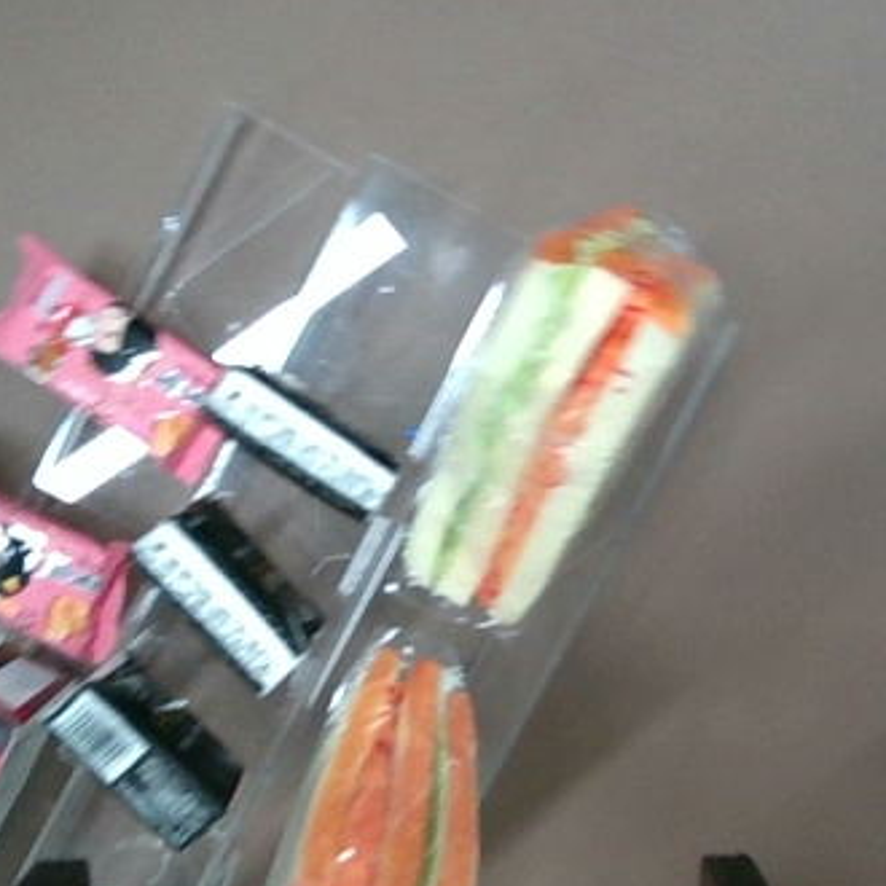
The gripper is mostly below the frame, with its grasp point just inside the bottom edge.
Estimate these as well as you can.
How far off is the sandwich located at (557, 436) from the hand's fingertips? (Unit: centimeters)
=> Around 16.8 centimeters
